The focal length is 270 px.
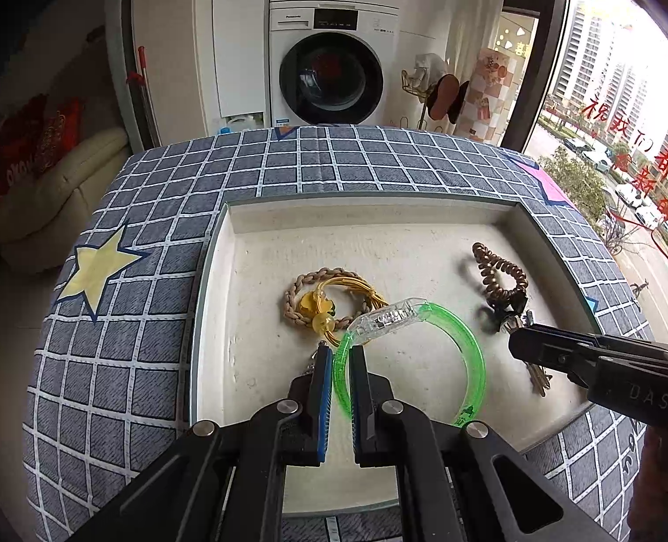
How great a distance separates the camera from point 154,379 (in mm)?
142

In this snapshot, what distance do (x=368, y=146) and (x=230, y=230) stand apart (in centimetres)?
23.8

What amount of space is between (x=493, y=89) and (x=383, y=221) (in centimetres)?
98.7

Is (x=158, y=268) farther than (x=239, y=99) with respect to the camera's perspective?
No

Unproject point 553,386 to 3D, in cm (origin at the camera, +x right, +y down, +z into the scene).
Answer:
(16.8, 8.6, 14.3)

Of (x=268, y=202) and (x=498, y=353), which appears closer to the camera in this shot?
(x=498, y=353)

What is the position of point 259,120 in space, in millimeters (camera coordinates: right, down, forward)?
(-394, -794, 1235)

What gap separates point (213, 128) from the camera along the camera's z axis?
3.397 ft

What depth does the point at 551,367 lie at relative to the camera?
4.12 inches

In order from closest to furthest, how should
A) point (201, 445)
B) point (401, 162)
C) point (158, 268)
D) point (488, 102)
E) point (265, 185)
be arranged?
point (201, 445) → point (158, 268) → point (265, 185) → point (401, 162) → point (488, 102)

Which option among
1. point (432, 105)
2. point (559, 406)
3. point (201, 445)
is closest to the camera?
point (201, 445)

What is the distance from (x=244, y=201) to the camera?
0.673 feet

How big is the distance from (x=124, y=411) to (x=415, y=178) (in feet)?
1.192

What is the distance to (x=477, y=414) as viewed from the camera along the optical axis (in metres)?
0.135

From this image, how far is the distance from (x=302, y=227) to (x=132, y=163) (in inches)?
13.64

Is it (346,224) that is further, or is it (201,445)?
(346,224)

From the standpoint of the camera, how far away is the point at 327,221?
0.750 ft

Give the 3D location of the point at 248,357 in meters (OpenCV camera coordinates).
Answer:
(-0.053, 0.054, 0.157)

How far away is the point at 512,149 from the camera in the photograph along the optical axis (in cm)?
97.5

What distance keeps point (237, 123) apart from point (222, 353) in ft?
4.663

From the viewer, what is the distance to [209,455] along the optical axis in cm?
5.5

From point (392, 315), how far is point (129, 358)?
7.20 inches

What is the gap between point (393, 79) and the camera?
1.089 metres
